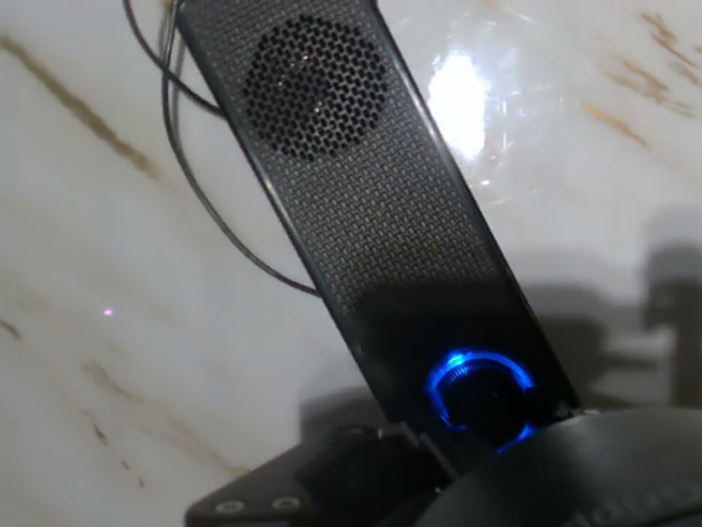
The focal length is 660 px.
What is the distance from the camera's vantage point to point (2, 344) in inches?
11.30

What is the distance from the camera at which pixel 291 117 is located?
0.203m

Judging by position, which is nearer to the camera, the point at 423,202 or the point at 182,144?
the point at 423,202

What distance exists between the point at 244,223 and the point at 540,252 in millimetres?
121

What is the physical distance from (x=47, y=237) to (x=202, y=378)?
0.285 ft

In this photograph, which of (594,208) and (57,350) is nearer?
(594,208)

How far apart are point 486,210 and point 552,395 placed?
0.088 m

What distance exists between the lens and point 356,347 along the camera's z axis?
0.689 ft

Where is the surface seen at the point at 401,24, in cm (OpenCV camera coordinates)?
(2.0, -9.4, 26.2)

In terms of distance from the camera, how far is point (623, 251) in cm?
26.1

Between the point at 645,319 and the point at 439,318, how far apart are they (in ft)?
0.350

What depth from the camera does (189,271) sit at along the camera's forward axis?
0.909ft

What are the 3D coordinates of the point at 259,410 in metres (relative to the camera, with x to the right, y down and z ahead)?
(-0.038, 0.062, 0.279)

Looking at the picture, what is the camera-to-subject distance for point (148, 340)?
28.1 centimetres

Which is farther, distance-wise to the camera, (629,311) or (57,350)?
(57,350)

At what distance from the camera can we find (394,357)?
209 millimetres

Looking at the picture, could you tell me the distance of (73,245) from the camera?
0.921ft

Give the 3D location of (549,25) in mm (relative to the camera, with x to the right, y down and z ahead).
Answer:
(77, -93, 257)

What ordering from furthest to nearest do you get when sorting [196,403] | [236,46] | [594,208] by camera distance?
[196,403]
[594,208]
[236,46]

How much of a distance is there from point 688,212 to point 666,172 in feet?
0.061

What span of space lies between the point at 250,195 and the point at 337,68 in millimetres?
86

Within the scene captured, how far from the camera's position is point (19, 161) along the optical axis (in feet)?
0.919

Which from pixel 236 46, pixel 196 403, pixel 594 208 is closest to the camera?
pixel 236 46
